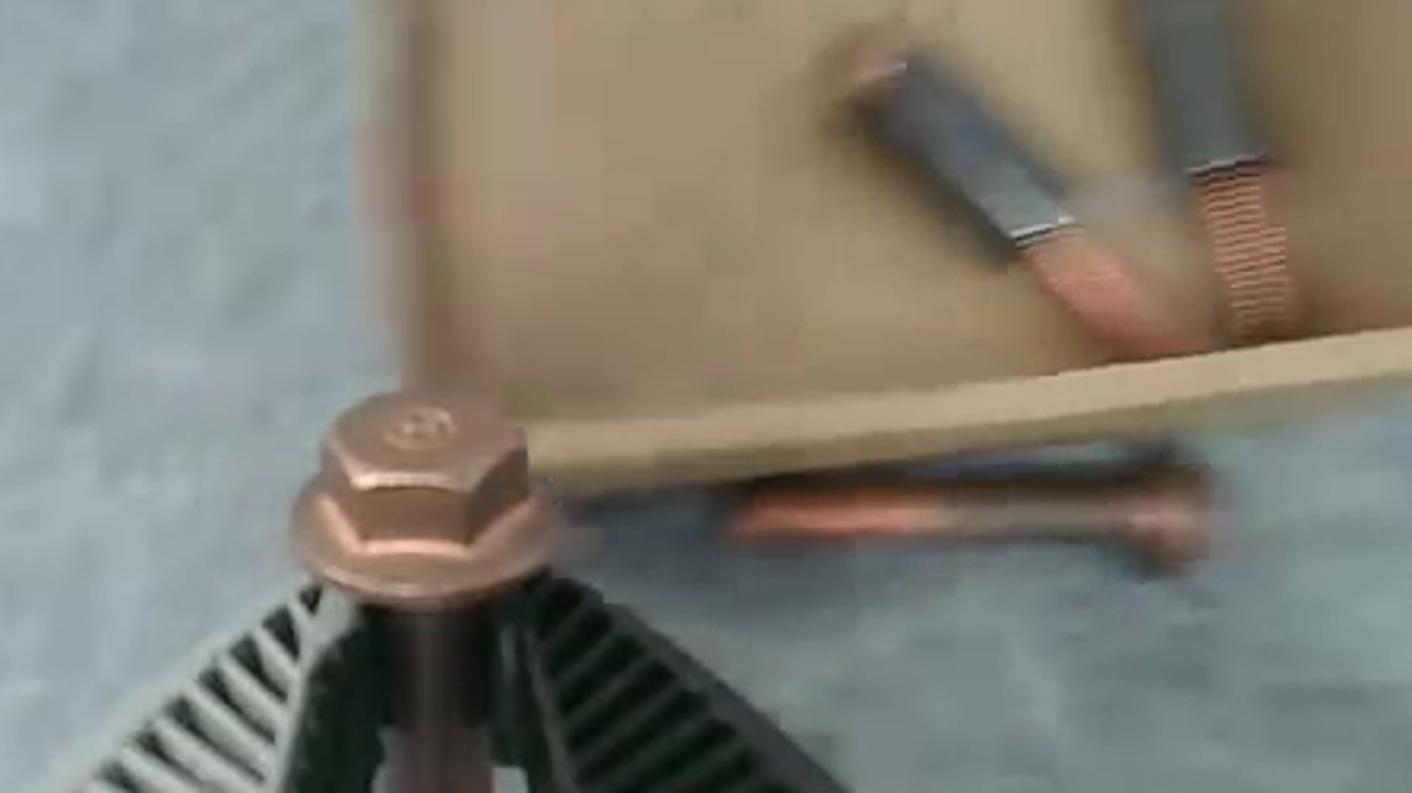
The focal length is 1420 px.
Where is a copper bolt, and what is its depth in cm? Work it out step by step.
Pixel: (1154, 513)
Endpoints: (731, 518), (1211, 518)
Span in the image = 1211 - 731 = 480 px
Physical span ≈ 7.8 cm
Depth = focal length · physical span / span in the image = 1420 · 7.8 / 480 = 23.1 cm
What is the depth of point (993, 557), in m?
0.232
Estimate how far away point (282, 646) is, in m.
0.111
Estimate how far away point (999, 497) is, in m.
0.229
